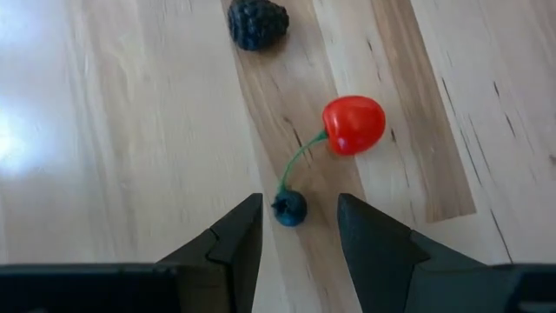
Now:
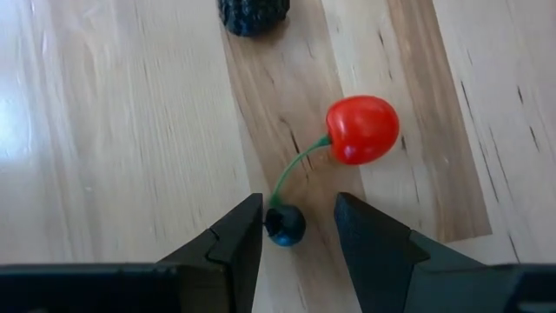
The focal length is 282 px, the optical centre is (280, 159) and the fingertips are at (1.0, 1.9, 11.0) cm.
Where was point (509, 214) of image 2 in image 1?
[492, 196]
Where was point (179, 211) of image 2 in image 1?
[201, 201]
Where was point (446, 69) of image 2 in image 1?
[428, 68]
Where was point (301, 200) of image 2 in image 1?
[304, 186]
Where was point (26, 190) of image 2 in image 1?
[72, 188]
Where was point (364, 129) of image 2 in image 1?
[354, 124]
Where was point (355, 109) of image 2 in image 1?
[346, 107]
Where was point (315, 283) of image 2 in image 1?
[320, 261]
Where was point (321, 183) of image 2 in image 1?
[322, 171]
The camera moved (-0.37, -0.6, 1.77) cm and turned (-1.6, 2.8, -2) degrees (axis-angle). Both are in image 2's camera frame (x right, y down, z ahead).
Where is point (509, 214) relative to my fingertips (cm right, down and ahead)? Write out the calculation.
In image 1: (492, 196)
Lens distortion: small
Corrected for the turn = (492, 196) rotated by (1.6, -2.8, 2) degrees = (469, 194)
Parallax in x = 469 - 509 = -40 px
Pixels from centre = 469 - 280 = 189 px
Depth = (focal length * move right - pixels from centre * move ahead) / parallax = (282 * (-0.37) - 189 * 1.77) / (-40) = (-104.34 - 334.53) / (-40) = -438.87 / (-40) = 11.0 cm
Right of the camera: about 9.1 cm
Down from the camera: about 2.2 cm
From the fingertips = (right, down, depth) - fingertips = (9.1, 2.2, 11.0) - (1.0, 1.9, 11.0) = (8.1, 0.3, 0.0) cm
Between the fingers? no
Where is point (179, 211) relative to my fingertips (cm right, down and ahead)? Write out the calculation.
In image 1: (201, 201)
Lens distortion: small
Corrected for the turn = (201, 201) rotated by (1.6, -2.8, 2) degrees = (185, 191)
Parallax in y = 191 - 211 = -20 px
Pixels from centre = 191 - 159 = 32 px
Depth = (focal length * move down - pixels from centre * move ahead) / parallax = (282 * (-0.6) - 32 * 1.77) / (-20) = (-169.2 - 56.64) / (-20) = -225.84 / (-20) = 11.3 cm
Right of the camera = (x - centre x) * depth / focal length = (179 - 280) * 11.3 / 282 = -4.0 cm
Down from the camera = (y - centre y) * depth / focal length = (211 - 159) * 11.3 / 282 = 2.1 cm
From the fingertips = (right, down, depth) - fingertips = (-4.0, 2.1, 11.3) - (1.0, 1.9, 11.0) = (-5.0, 0.2, 0.3) cm
Between the fingers? no
